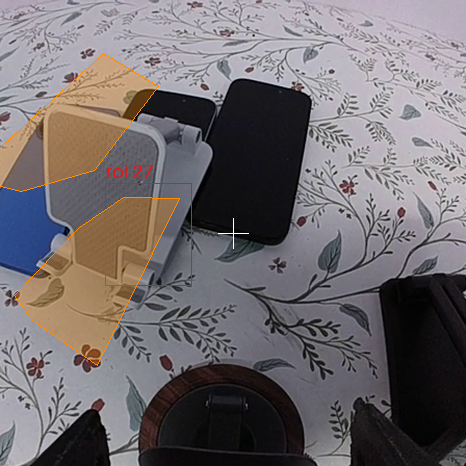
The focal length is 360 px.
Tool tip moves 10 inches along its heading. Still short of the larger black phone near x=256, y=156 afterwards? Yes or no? No.
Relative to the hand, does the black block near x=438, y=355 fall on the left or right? right
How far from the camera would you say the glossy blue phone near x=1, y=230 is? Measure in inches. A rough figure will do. 9
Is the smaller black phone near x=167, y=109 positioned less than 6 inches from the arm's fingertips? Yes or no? No.
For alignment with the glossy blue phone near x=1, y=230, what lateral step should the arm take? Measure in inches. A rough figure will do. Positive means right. -6
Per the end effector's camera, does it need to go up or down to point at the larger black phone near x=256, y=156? up
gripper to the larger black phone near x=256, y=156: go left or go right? right
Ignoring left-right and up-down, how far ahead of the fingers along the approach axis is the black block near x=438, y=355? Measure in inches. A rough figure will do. 3
